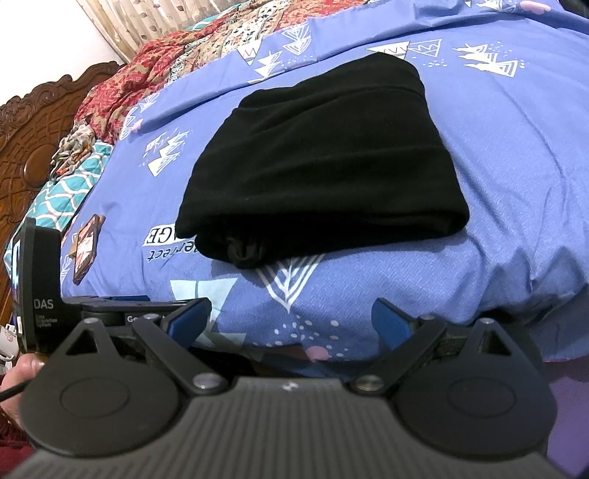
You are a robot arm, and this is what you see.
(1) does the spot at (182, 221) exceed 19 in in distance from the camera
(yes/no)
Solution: No.
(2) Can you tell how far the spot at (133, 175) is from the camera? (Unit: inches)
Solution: The depth is 20.9 in.
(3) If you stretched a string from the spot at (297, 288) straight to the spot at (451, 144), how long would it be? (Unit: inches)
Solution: Roughly 7.3 in in a straight line.
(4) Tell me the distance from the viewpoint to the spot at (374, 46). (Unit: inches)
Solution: About 16.6 in from the camera.
